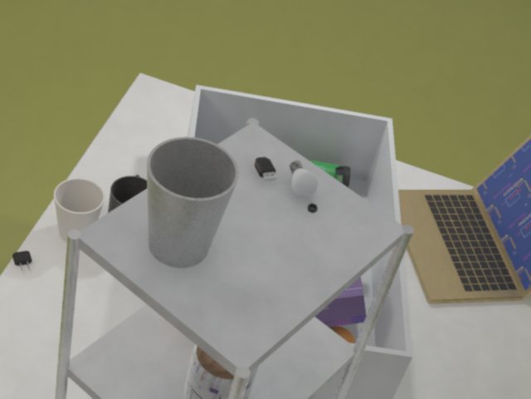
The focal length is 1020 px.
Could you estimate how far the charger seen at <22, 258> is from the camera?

1.82 m.

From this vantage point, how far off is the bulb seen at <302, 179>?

1.09 m.

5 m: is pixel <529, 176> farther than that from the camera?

No.

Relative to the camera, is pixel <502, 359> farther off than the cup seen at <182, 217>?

Yes.

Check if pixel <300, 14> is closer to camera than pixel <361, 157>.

No.

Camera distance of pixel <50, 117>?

3.04 m.

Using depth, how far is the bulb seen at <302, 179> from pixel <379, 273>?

0.85 m.

